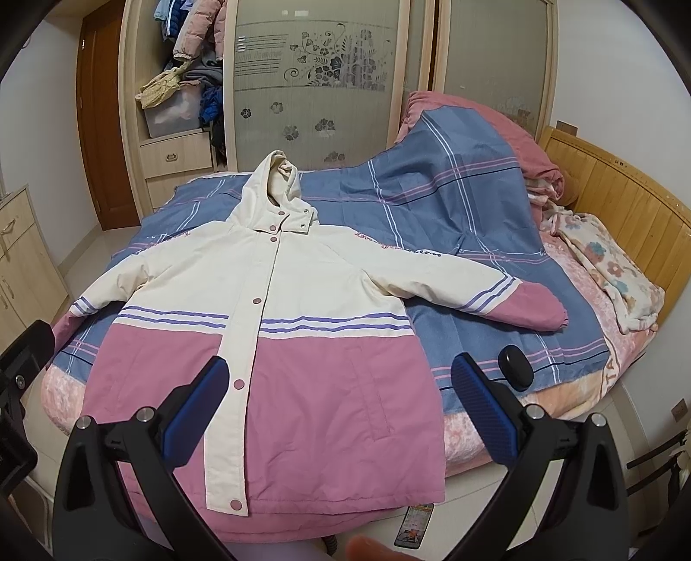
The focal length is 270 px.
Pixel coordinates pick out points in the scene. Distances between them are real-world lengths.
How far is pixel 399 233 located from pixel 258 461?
2.067 ft

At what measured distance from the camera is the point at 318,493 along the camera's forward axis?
0.242 metres

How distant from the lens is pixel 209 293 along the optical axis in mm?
440

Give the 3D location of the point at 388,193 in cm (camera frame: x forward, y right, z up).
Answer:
(86.5, 15.9, 30.3)

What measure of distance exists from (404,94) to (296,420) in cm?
134.2

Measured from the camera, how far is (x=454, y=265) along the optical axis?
530mm

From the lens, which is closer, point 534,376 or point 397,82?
point 534,376

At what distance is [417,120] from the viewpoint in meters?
0.854

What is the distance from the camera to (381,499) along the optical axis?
0.243 m

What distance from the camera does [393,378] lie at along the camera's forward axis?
34.8cm

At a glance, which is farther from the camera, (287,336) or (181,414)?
(287,336)

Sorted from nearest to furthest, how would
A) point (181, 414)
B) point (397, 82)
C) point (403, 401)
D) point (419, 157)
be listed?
point (181, 414)
point (403, 401)
point (419, 157)
point (397, 82)

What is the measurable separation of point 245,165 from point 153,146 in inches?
21.87

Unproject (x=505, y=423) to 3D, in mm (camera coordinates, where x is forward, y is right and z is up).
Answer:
(64, 52, -45)

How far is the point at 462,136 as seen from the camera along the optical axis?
2.314ft

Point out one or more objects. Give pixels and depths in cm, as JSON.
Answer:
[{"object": "bed", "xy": [475, 337], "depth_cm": 42.8}]

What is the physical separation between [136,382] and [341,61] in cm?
130.1

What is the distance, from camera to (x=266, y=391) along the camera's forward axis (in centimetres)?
31.1
